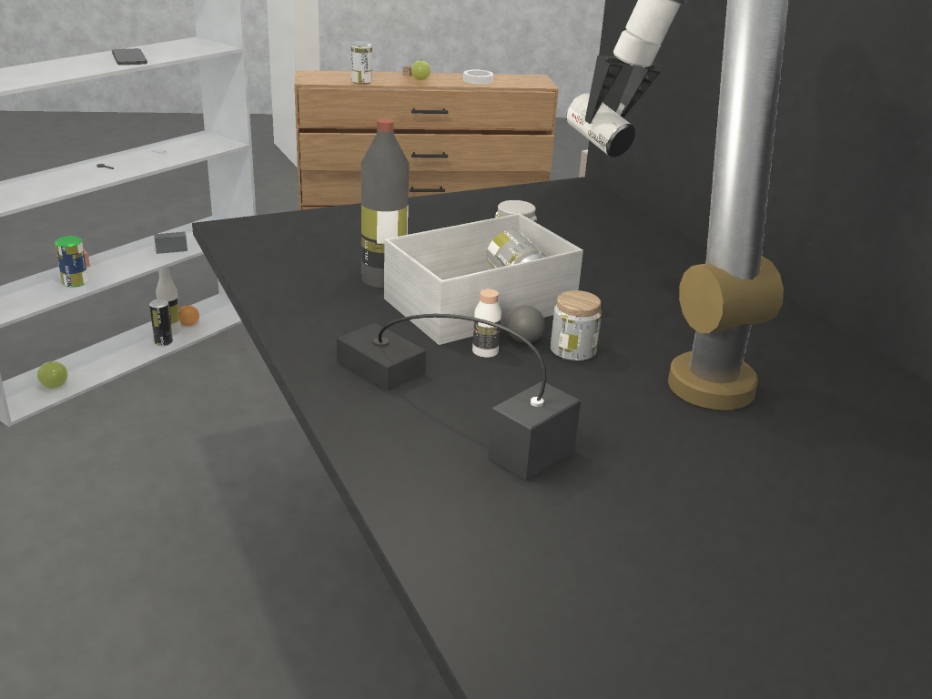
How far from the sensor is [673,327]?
1.721 metres

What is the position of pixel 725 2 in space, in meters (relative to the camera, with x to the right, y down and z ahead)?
(0.517, -0.691, 1.873)

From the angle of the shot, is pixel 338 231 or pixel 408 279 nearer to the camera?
pixel 408 279

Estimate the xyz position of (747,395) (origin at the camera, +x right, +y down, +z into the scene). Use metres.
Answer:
(0.442, 0.072, 1.478)

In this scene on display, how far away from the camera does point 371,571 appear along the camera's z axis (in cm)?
201.9

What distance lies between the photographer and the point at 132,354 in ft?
8.985

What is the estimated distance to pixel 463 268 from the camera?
1831 millimetres

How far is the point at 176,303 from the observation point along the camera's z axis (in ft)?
9.230

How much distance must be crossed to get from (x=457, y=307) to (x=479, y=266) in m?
0.265

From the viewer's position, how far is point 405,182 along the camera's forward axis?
1726mm

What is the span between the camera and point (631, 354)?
63.95 inches

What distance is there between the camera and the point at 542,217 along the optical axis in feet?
7.120

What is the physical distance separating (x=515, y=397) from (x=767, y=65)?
573 millimetres

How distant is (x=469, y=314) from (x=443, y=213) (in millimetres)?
592

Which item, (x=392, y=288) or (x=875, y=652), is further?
(x=392, y=288)

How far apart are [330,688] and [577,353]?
30.57 inches

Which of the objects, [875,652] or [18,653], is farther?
[18,653]
